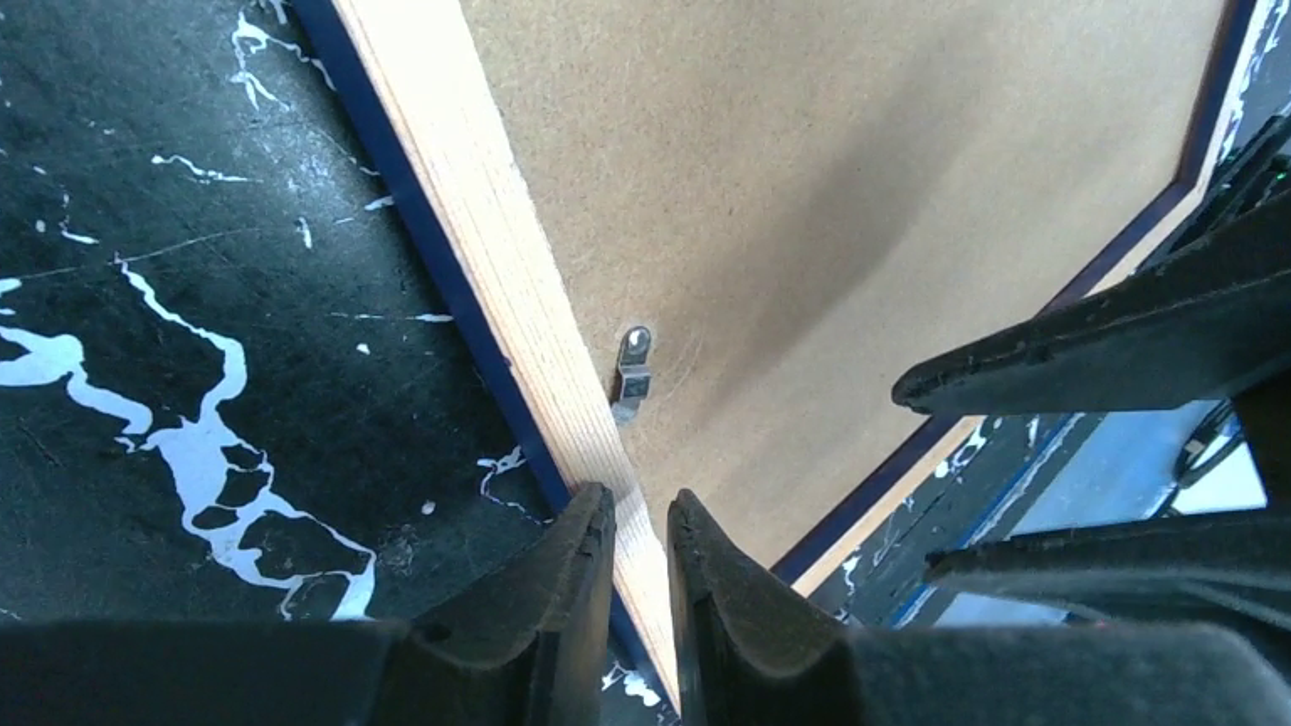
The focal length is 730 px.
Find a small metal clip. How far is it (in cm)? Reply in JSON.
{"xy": [632, 373], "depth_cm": 15.4}
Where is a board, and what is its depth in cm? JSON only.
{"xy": [806, 184], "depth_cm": 16.5}
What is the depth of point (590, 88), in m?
0.12
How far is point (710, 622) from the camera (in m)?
0.08
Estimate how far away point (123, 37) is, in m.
0.09
